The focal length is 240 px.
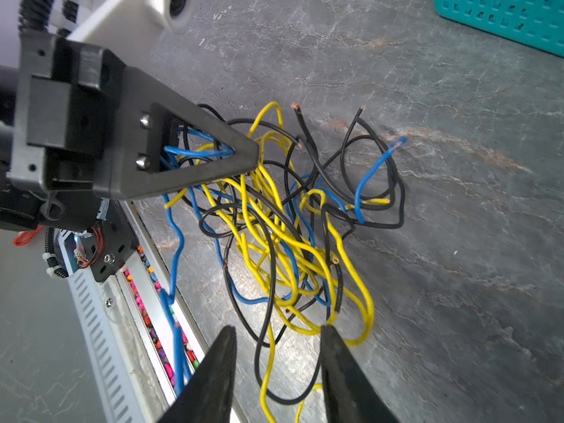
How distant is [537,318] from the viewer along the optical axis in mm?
165

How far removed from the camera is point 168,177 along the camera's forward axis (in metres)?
0.13

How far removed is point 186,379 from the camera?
0.24 metres

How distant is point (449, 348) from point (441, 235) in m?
0.08

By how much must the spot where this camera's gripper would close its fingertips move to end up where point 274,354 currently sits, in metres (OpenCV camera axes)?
(-0.004, 0.060, 0.099)

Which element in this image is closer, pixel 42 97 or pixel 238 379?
pixel 42 97

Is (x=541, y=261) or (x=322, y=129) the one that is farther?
(x=322, y=129)

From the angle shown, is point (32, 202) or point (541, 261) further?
point (32, 202)

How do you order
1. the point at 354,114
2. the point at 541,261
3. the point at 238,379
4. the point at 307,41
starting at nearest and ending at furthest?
the point at 541,261, the point at 238,379, the point at 354,114, the point at 307,41

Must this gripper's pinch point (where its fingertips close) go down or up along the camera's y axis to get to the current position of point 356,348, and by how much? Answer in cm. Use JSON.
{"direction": "down", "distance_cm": 5.6}

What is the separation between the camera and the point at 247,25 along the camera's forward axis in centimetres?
34.1

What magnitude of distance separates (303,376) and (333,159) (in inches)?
7.38

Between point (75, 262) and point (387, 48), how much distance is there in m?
0.48

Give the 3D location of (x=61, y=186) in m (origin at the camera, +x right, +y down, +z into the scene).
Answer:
(-0.107, -0.011, 0.113)

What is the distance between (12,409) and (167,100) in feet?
1.44

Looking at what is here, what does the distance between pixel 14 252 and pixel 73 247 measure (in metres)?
0.14

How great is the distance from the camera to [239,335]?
23.2 centimetres

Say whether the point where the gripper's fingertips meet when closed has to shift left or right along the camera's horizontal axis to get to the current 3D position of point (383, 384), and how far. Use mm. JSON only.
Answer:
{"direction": "right", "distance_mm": 79}

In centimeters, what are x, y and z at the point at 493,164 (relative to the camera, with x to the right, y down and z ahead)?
(17.2, -3.6, 19.5)

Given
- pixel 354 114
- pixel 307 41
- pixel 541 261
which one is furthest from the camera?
pixel 307 41

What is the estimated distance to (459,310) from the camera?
180 millimetres

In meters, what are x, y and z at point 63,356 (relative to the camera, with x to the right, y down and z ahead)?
(-0.273, 0.169, 0.298)

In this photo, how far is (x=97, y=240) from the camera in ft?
1.04

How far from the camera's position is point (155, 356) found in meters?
0.26

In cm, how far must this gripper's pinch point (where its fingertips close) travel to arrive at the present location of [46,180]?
11.7

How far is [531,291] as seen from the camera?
16.9cm

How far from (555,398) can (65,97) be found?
1.015 feet
